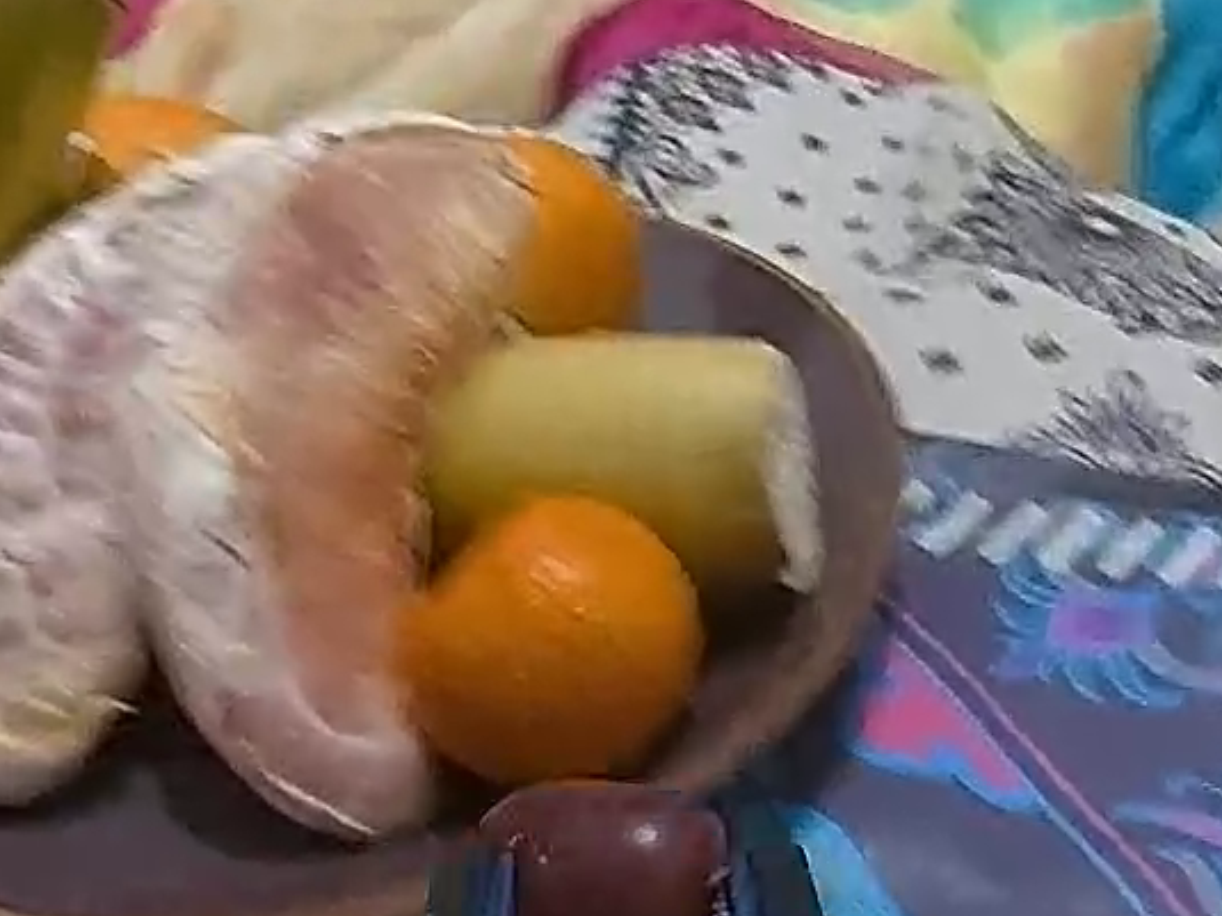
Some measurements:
Query: If you pan a magnifier downward starting at the photo's top edge, which of the small dark red fruit @ column 613, row 866 or the orange @ column 560, row 638 does it pass over first?
Result: the orange
Query: Sorting the small dark red fruit @ column 613, row 866 and the orange @ column 560, row 638 by pixel row counted from the top, smallest first, which ends up first in the list: the orange @ column 560, row 638 or the small dark red fruit @ column 613, row 866?
Result: the orange
